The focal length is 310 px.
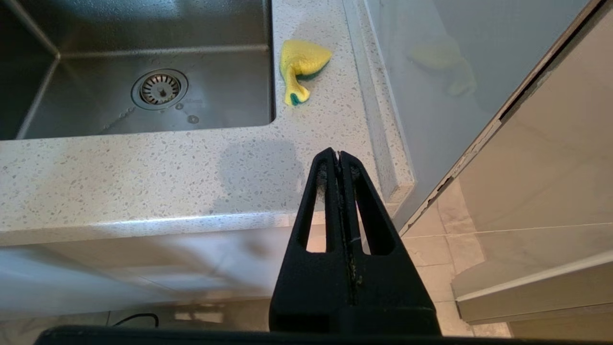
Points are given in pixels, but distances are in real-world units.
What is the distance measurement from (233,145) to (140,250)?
0.557ft

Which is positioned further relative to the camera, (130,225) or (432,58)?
(130,225)

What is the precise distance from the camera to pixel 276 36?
0.394 m

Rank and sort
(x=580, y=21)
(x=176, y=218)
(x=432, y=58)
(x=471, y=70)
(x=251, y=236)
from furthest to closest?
(x=251, y=236), (x=176, y=218), (x=432, y=58), (x=471, y=70), (x=580, y=21)

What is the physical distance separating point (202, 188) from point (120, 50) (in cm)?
55.8

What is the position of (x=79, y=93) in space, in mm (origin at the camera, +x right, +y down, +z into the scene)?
(-479, -165, 636)

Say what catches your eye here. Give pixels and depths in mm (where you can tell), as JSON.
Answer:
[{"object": "tiled floor", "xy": [445, 239]}, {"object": "pale speckled stone counter", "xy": [119, 173], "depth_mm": 303}]

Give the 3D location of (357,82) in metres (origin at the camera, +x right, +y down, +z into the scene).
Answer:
(0.054, -0.101, 0.347)

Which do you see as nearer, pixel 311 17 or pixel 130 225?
pixel 130 225

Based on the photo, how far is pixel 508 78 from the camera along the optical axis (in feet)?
0.461

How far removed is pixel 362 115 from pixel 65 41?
2.219 feet

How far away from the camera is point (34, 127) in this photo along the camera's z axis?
590mm

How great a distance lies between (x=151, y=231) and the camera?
30.0cm

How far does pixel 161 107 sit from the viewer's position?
0.619m

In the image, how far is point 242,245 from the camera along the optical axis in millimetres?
369

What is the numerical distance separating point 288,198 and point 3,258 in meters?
0.340

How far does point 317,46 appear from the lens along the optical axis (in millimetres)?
352

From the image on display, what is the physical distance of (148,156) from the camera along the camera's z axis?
0.311 meters
